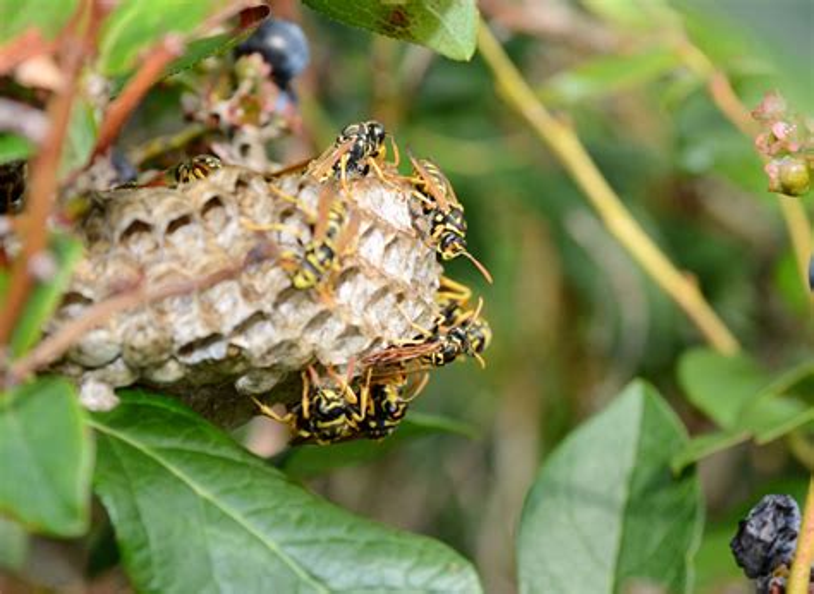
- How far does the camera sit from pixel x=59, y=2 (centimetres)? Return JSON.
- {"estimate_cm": 22.0}
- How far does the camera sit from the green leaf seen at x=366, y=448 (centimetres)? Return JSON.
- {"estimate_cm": 31.5}
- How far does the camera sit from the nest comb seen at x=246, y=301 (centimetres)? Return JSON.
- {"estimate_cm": 24.8}
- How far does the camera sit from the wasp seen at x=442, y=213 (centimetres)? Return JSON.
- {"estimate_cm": 26.6}
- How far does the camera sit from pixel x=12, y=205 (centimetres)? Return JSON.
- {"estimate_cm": 24.7}
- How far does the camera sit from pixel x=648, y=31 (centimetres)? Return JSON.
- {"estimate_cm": 44.0}
